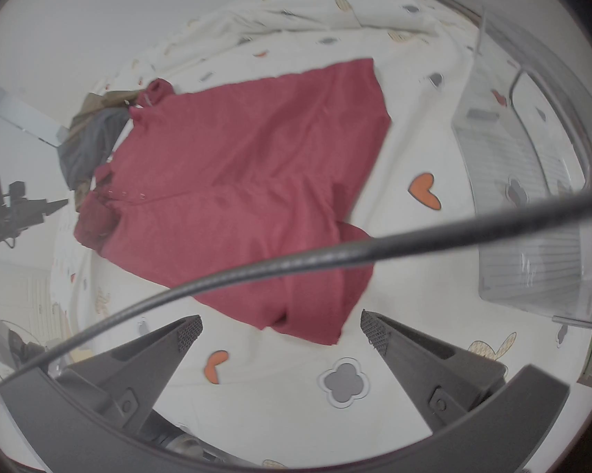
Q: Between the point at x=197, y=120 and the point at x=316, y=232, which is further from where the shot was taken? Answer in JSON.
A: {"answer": "point at x=197, y=120"}
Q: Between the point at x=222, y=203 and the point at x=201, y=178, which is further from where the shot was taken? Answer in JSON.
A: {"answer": "point at x=201, y=178"}
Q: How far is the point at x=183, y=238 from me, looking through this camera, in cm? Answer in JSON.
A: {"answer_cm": 18.0}
